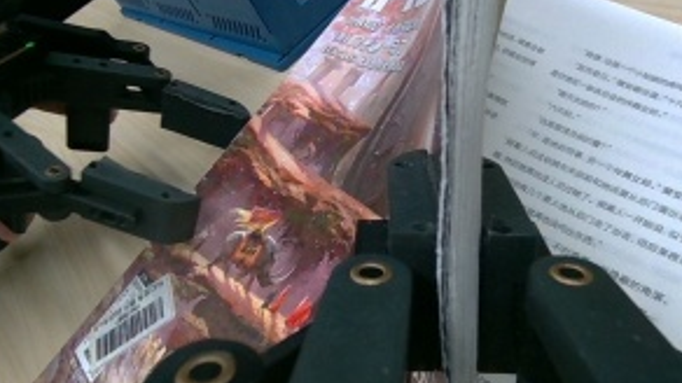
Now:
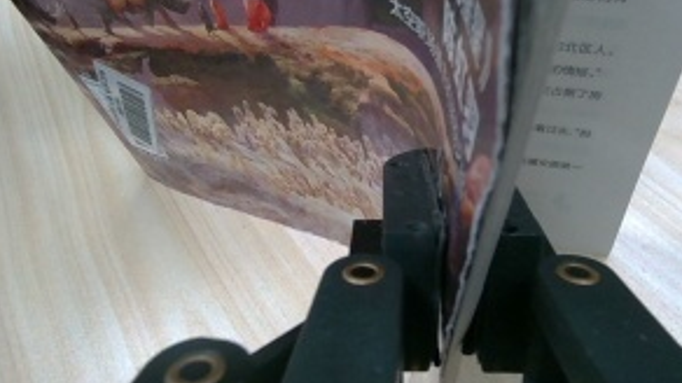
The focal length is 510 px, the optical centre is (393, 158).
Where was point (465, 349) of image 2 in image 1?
on the gripper
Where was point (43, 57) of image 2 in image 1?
hidden
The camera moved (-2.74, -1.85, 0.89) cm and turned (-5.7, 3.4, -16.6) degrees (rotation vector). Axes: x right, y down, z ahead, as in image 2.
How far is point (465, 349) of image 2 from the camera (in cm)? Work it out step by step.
Match in image 1: it moves with the camera, so can't triangulate
Depth ≈ 8.0 cm
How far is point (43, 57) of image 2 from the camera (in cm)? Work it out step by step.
Match in image 1: hidden, so can't triangulate
Depth ≈ 27.8 cm
